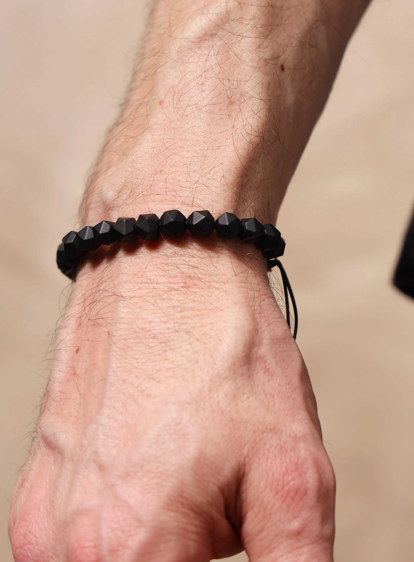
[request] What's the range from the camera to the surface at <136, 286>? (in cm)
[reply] 21.6 cm from the camera.
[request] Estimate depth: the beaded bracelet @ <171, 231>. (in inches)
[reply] It's roughly 8.5 in from the lens.
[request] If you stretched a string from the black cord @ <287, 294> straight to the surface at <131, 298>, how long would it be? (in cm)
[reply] ~5.9 cm
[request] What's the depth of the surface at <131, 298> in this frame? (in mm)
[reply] About 214 mm.
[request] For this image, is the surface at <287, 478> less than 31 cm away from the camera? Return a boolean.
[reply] True
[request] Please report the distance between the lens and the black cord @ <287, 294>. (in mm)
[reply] I'd estimate 249 mm.
